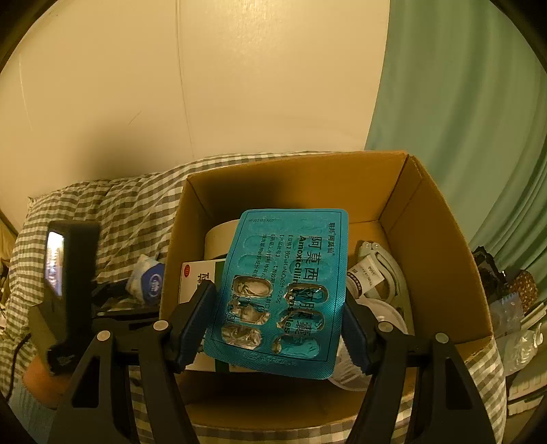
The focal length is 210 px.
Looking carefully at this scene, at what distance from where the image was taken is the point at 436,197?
13.9cm

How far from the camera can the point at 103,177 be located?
317 mm

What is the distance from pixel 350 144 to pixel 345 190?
8.29 inches

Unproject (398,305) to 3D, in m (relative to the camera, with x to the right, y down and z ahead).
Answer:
(0.125, 0.077, 0.177)

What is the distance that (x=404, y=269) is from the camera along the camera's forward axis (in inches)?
7.74

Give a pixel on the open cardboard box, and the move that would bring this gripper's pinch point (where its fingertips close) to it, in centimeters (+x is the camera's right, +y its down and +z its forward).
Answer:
[434, 239], offset (13.9, -2.7, 1.6)

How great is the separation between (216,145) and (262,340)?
32.2cm

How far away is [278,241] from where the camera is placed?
11.5 centimetres

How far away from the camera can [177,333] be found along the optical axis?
0.213 feet

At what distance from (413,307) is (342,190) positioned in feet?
0.48

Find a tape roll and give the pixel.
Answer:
(219, 239)

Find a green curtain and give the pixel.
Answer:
(462, 102)

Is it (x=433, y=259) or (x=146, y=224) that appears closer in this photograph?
(x=433, y=259)

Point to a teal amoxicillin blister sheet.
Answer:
(284, 283)

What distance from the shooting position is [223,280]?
110mm

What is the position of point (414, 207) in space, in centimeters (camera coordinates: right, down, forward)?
(13.7, -2.0, 17.4)

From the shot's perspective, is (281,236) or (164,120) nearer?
(281,236)

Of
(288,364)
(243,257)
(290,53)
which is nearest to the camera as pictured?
(288,364)

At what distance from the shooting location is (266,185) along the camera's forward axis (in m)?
0.18

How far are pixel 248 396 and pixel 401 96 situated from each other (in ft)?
1.72

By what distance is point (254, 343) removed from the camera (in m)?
0.09
